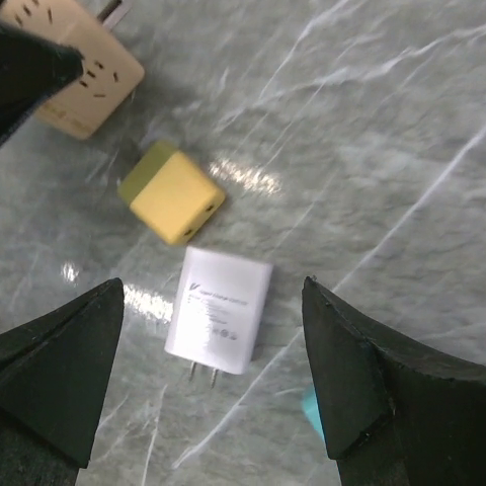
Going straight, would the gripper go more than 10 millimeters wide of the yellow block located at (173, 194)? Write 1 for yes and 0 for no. 1
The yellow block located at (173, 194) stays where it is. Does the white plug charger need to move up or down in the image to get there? Up.
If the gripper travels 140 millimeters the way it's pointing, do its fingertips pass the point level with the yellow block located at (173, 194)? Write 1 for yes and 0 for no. 1
